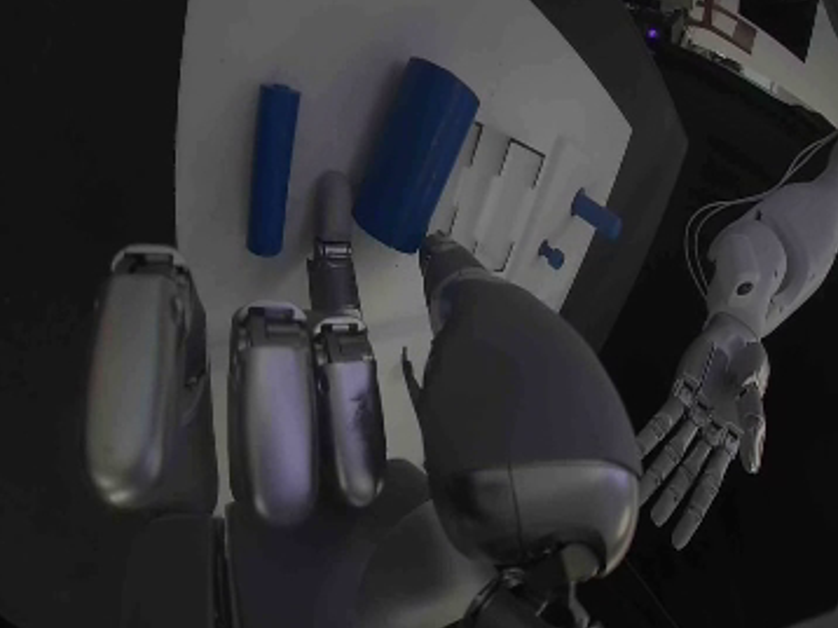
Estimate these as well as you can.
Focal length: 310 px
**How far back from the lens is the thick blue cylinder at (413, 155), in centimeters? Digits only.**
11.3

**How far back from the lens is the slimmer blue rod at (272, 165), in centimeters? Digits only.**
10.3

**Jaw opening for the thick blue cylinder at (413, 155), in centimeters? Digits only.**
3.2

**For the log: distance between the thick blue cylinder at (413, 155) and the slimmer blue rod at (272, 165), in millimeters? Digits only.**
51

